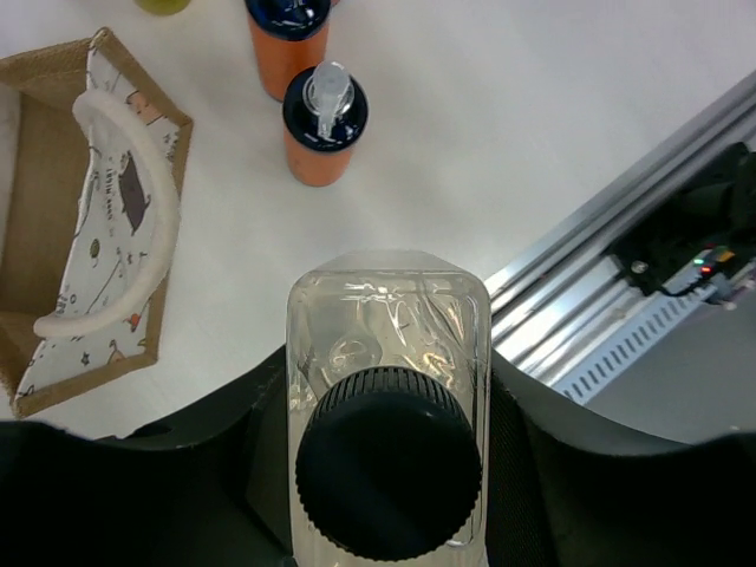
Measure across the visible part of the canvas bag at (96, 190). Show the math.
Real span ≈ 22.1 cm
Endpoints: (96, 34), (96, 386)
Span in pixels = 386 − 34 = 352 px
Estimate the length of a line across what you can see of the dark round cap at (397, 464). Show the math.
Real span ≈ 3.5 cm
Endpoints: (295, 464), (480, 464)
Span in pixels = 480 − 295 = 185 px
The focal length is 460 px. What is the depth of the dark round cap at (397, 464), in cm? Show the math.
Depth = focal length × real span / span in pixels = 460 × 3.5 / 185 = 8.7 cm
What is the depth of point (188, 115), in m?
0.40
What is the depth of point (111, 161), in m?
0.27
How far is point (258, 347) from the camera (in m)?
0.42
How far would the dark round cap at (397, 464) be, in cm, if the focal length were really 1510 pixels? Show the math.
Depth = focal length × real span / span in pixels = 1510 × 3.5 / 185 = 28.6 cm
